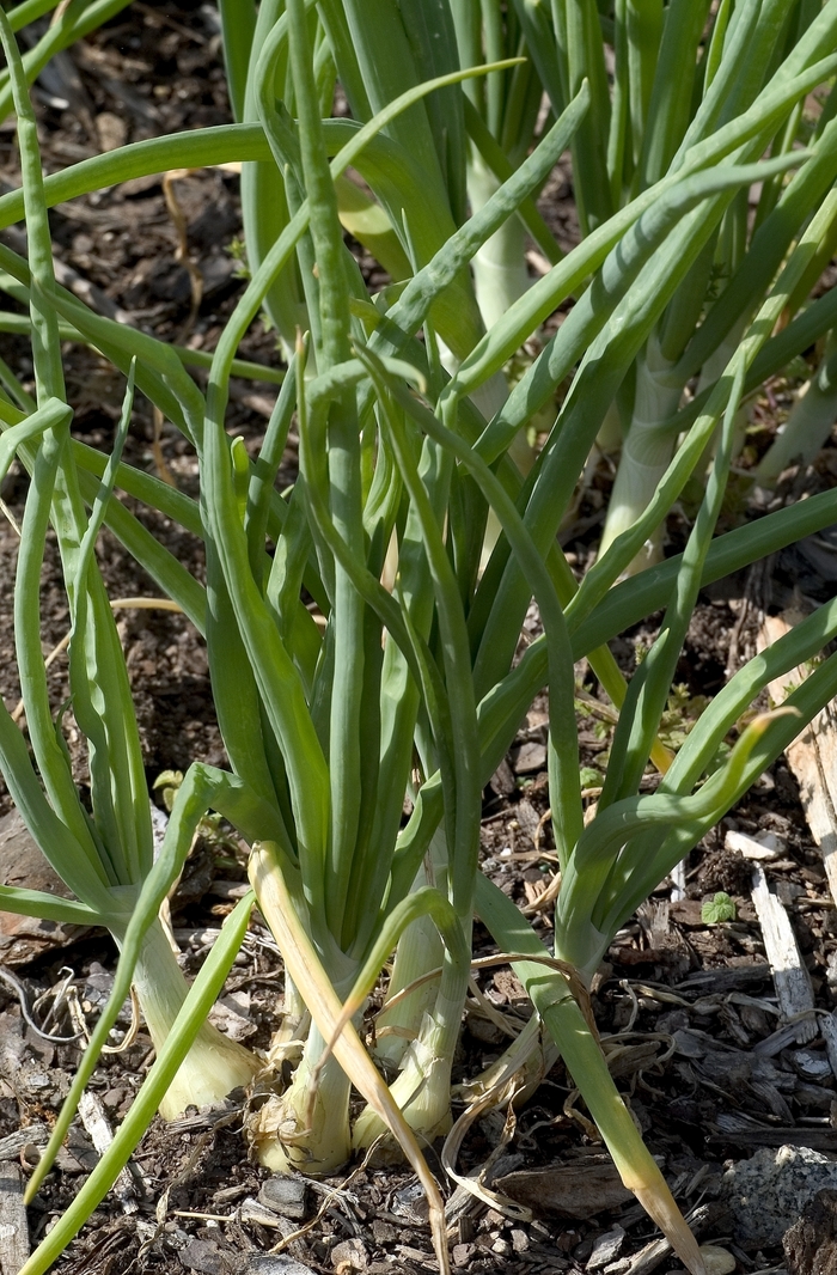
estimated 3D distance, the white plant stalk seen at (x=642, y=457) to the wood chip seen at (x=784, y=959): 179 mm
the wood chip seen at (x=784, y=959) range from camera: 576 mm
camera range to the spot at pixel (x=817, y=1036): 558 mm
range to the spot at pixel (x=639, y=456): 623 mm
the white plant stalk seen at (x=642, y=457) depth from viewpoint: 622 mm
